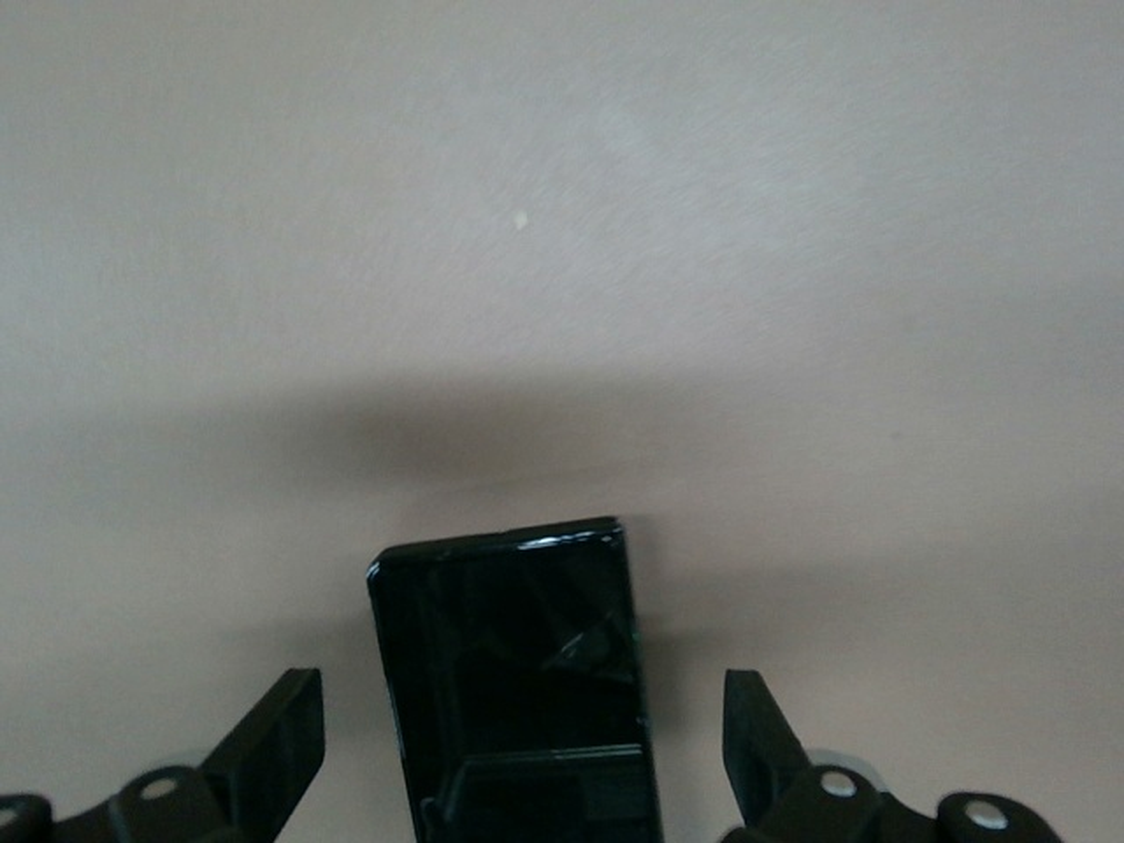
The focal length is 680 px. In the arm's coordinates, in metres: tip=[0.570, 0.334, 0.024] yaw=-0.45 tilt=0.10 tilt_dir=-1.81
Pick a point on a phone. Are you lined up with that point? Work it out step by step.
Phone: pixel (510, 677)
Spot straight below the gripper: (528, 637)
Error right in the image ≈ -0.006 m
Error up in the image ≈ -0.012 m
Image right, in the arm's axes = (cos(yaw), sin(yaw)) = (cos(-0.45), sin(-0.45)) = (0.900, -0.435)
Image up, in the arm's axes = (-sin(yaw), cos(yaw)) = (0.435, 0.900)
Move = error right × image right + error up × image up = -0.006 × (0.900, -0.435) + (-0.012) × (0.435, 0.900) = (-0.011, -0.008) m
Goal = tip + move = (0.570, 0.334) + (-0.011, -0.008) = (0.559, 0.326) m
Length of the move = √((-0.011)² + (-0.008)²) = 0.014 m
Lined up (within 0.02 m)? 0.014 < 0.02, so yes
